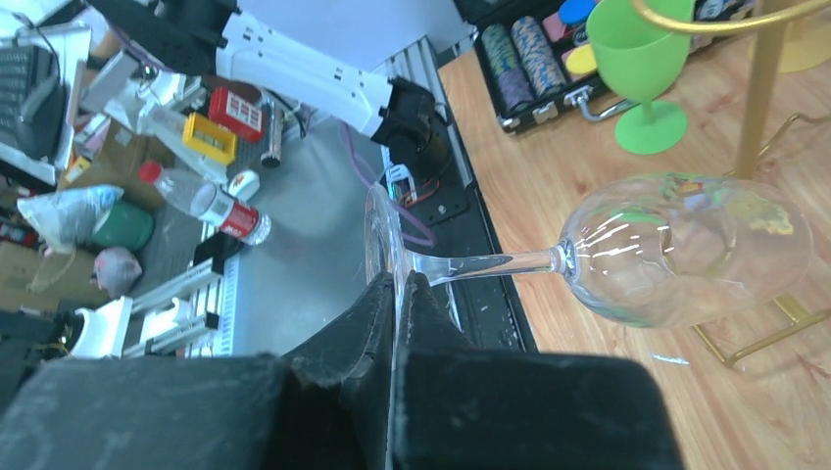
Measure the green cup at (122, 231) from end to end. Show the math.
Real span ≈ 29.1 cm
Opposite edges: (115, 246), (135, 206)
Apparent span = √((135 − 115)² + (246 − 206)²) = 45 px
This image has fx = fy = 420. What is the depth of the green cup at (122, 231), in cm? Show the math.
Distance = focal length × real span / apparent span = 420 × 29.1 / 45 = 271.6 cm
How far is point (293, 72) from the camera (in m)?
0.475
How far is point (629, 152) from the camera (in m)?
0.490
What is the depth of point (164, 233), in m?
2.800
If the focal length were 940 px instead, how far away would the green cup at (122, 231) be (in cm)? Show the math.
Distance = focal length × real span / apparent span = 940 × 29.1 / 45 = 607.9 cm
